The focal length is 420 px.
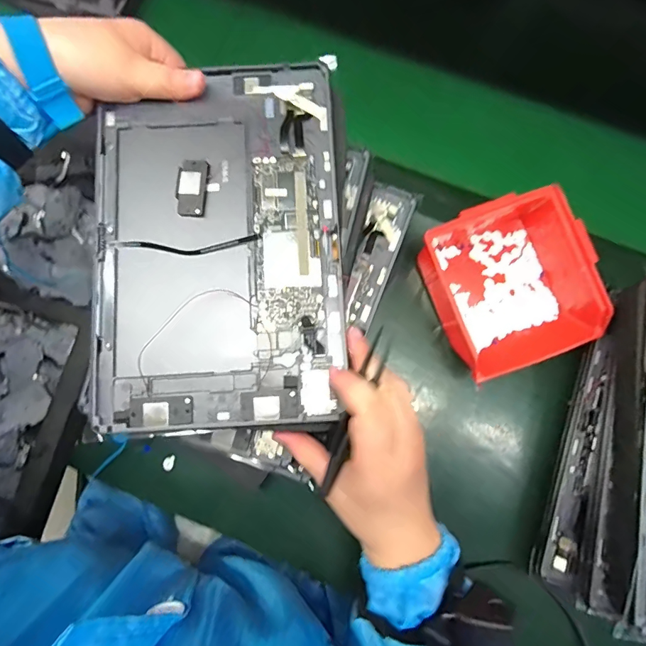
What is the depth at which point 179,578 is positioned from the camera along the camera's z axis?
0.877 ft

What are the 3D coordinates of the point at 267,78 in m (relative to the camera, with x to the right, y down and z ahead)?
(-0.040, -0.179, 0.305)

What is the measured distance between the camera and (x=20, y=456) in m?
0.352

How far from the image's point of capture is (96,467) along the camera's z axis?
0.378 meters

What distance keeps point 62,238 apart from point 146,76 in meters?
0.178

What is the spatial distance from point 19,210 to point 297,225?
284 mm

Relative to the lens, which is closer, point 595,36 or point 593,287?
point 593,287

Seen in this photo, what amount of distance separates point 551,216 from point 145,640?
432 millimetres

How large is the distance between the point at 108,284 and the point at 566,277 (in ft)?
1.289

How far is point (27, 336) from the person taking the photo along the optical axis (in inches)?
15.21

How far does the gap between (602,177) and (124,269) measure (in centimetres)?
44.4

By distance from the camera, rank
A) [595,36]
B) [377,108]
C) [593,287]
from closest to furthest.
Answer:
1. [593,287]
2. [377,108]
3. [595,36]

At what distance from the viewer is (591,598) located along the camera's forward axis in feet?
1.011

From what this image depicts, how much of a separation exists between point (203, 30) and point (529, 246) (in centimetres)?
46.5

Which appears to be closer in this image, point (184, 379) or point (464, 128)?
point (184, 379)

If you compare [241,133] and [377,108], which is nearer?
[241,133]

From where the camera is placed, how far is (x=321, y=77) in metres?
0.301

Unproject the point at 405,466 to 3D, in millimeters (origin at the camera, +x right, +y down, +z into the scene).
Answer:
(49, 85, 245)

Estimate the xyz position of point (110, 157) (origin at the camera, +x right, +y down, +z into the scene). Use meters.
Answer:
(-0.151, -0.118, 0.296)

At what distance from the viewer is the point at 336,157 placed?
300mm

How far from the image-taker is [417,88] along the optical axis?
0.426 metres

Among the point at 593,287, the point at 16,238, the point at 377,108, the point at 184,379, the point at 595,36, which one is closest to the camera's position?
the point at 184,379

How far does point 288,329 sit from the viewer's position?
0.281 m
